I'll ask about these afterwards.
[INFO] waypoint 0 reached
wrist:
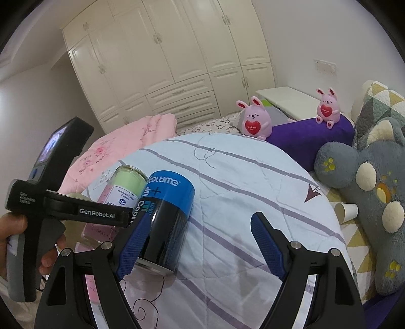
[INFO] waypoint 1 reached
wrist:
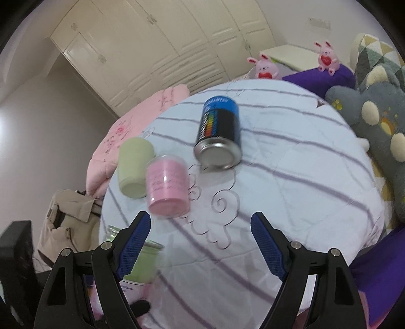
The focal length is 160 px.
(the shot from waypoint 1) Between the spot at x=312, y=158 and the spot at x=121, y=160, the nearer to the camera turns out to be the spot at x=312, y=158.
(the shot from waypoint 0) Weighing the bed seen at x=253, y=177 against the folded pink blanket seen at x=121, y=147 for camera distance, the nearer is the bed.
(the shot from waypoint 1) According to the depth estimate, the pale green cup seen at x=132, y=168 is 25.0 centimeters from the camera.
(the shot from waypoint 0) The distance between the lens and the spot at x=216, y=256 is 14.4 centimeters.
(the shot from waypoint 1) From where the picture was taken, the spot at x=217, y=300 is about 12.1 centimeters away.
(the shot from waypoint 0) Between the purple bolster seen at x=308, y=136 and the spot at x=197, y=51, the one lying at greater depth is the spot at x=197, y=51.
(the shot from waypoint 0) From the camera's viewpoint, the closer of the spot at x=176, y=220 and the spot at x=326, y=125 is the spot at x=176, y=220.
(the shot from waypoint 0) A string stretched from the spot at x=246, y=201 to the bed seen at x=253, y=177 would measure 4.2 centimeters.
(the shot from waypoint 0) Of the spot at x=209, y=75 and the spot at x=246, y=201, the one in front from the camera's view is the spot at x=246, y=201.
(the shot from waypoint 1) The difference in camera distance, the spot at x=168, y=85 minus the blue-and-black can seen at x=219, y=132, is 152.6 centimeters.
